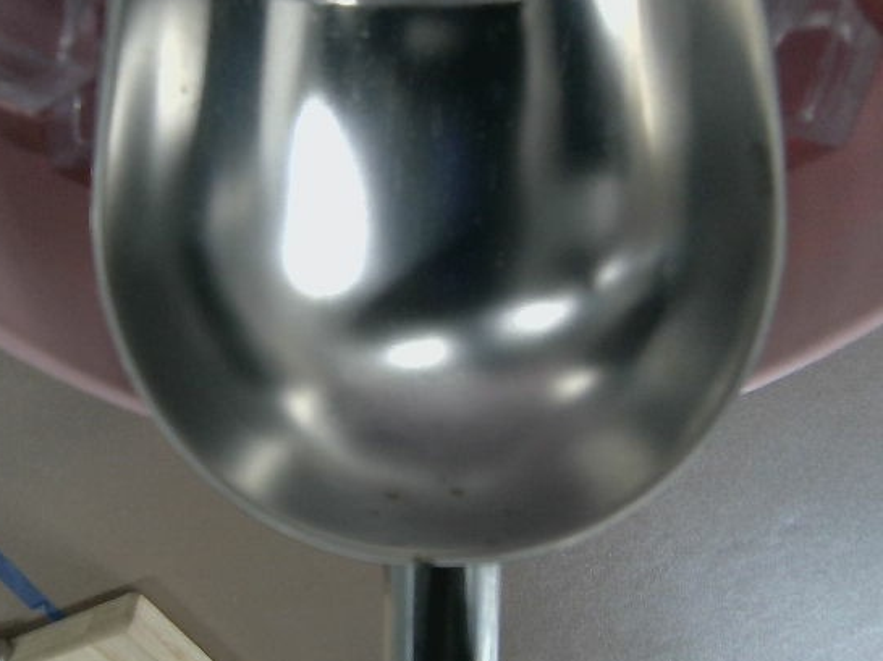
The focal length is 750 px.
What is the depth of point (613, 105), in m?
0.114
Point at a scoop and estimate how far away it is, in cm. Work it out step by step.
Location: (439, 202)
Endpoints: (112, 323), (764, 323)
Apparent span = 764 - 112 = 652 px
Actual span ≈ 9.9 cm
Distance from the camera = focal length · actual span / apparent span = 750 · 9.9 / 652 = 11.4 cm
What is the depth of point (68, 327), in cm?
12.6
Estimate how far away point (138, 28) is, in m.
0.106
